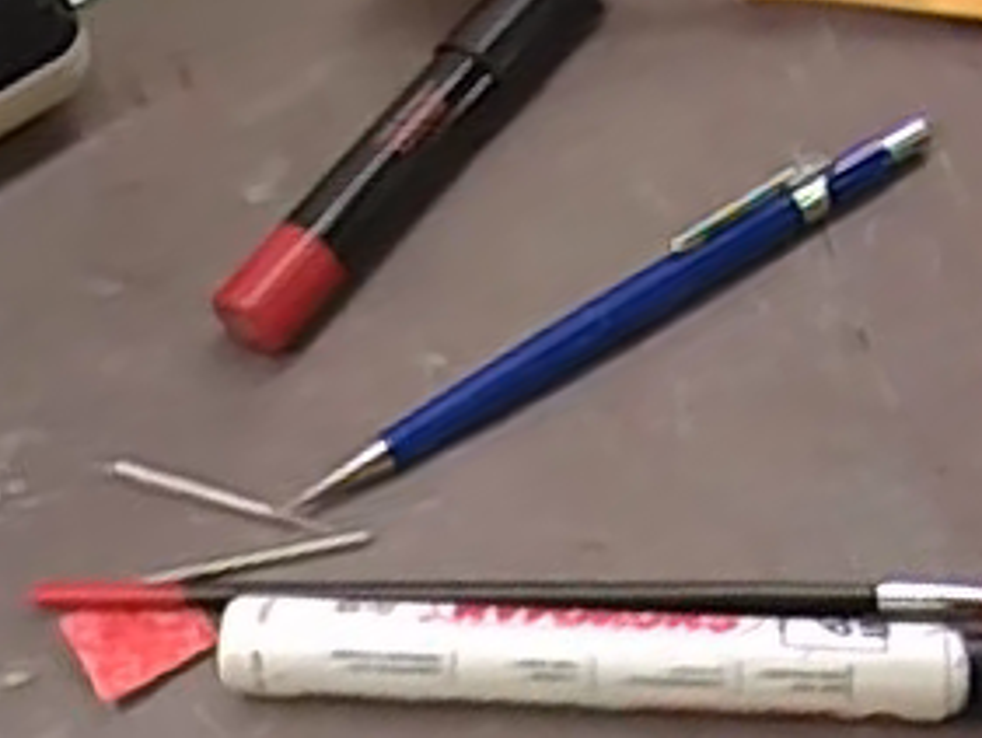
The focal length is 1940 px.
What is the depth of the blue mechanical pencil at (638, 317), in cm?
35.8
